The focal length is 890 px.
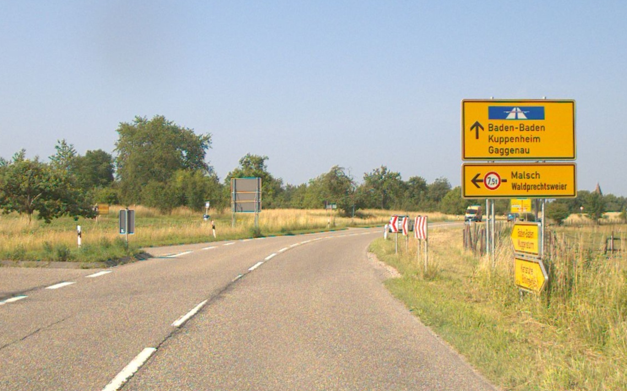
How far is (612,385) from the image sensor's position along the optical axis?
8.06 meters

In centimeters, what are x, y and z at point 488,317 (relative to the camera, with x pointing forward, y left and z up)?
(1364, -267, -178)

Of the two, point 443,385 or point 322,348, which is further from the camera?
point 322,348

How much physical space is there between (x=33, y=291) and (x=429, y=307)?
26.2 ft

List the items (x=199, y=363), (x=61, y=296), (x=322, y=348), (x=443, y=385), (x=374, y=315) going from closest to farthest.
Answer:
1. (x=443, y=385)
2. (x=199, y=363)
3. (x=322, y=348)
4. (x=374, y=315)
5. (x=61, y=296)

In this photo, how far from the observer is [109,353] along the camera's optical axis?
972 cm

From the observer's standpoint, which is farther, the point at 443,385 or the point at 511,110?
the point at 511,110

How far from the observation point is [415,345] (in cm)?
1074

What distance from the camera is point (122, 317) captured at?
13051 millimetres

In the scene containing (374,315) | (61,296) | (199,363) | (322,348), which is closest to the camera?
(199,363)

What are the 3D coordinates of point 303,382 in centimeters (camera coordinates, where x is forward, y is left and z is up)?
(828, 10, -166)

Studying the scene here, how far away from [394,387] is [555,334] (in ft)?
17.0

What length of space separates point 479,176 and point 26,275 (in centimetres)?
1119

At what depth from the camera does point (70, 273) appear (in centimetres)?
2249

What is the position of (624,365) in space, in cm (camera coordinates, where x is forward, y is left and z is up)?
(1000, -345, -180)

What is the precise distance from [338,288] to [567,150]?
5549mm

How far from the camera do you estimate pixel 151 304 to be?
15025 mm

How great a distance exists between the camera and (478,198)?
18.3 m

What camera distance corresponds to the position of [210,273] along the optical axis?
2329 centimetres

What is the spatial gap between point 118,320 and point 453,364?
552 cm

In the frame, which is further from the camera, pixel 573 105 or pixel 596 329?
pixel 573 105

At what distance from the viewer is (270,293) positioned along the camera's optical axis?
57.7 feet

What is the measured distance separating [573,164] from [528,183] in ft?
3.40
